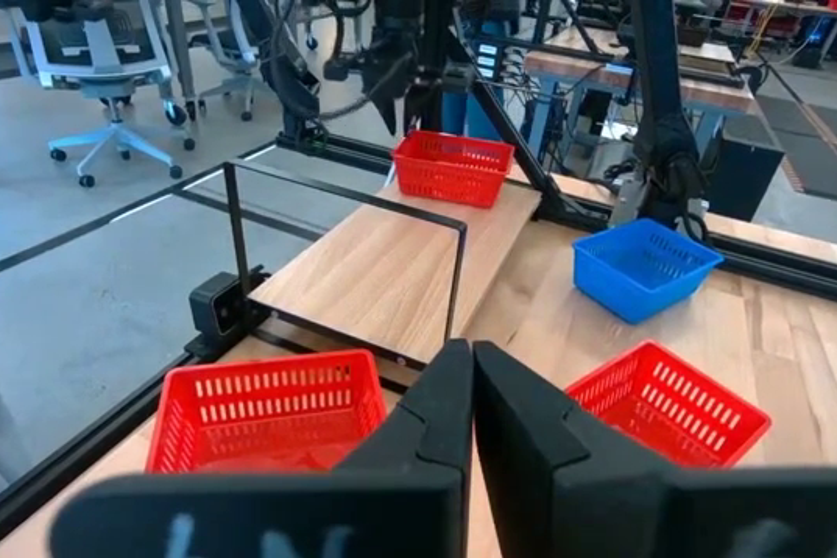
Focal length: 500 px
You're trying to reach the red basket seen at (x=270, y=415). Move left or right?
Left, no doubt.
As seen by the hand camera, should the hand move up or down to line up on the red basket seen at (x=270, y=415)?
Down, in the image.
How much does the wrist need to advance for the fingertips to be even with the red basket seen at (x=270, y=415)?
Roughly 9.6 inches.
